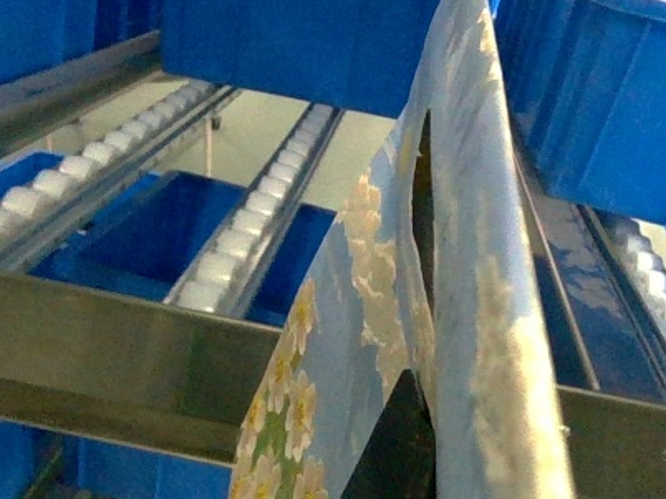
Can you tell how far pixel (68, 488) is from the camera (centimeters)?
Estimated at 89.1 cm.
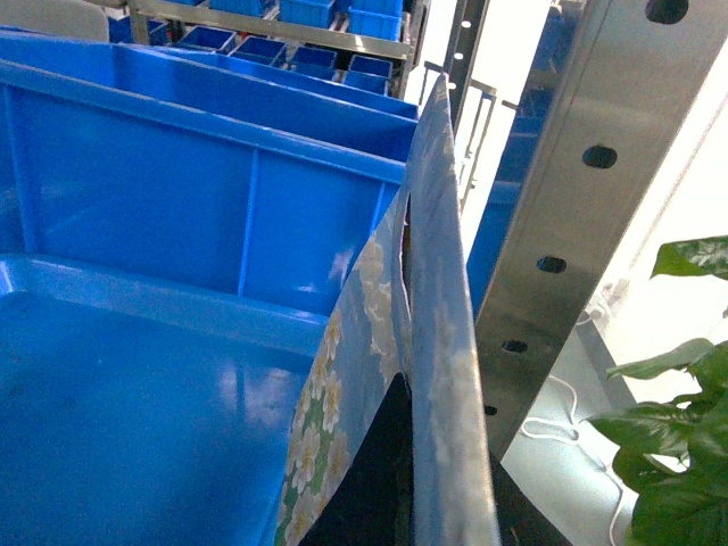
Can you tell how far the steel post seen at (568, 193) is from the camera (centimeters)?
Estimated at 18.2 cm.
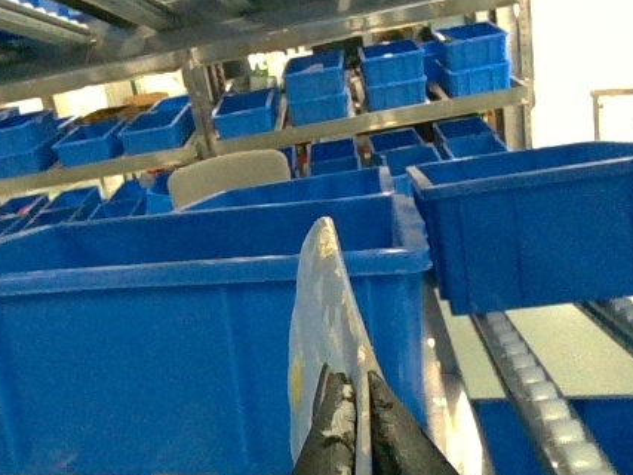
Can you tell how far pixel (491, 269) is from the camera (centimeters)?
Estimated at 74.1 cm.
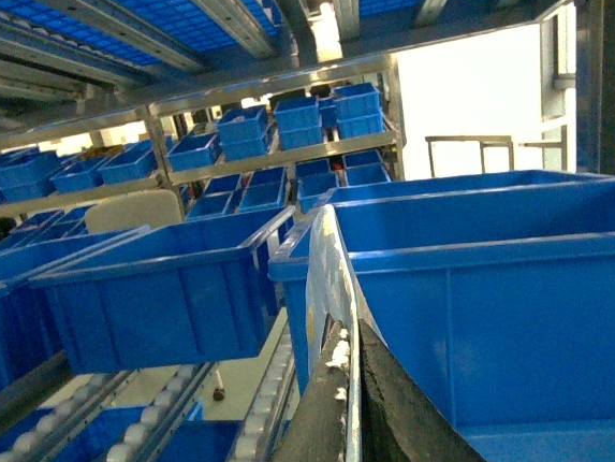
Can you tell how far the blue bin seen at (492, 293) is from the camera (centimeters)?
Estimated at 32.9 cm.
